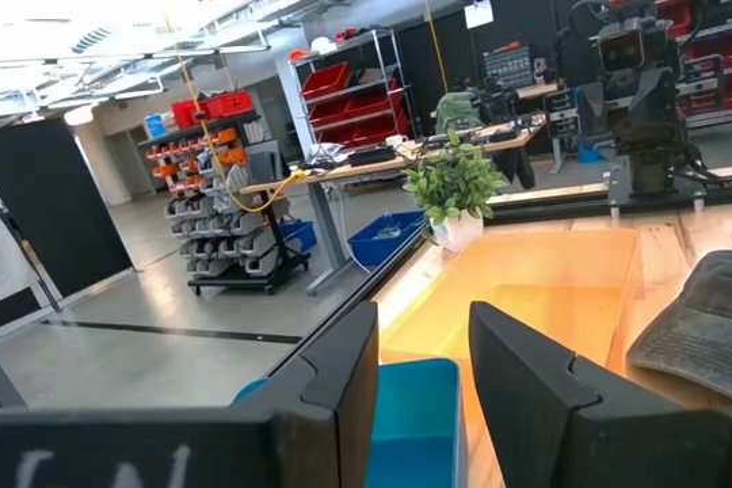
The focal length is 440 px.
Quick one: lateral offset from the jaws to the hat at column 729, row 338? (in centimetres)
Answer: 24.8 cm to the right, roughly.
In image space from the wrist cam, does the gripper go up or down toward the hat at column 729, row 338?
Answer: Should be down.
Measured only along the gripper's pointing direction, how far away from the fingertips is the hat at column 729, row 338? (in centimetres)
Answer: 18.8 cm more.
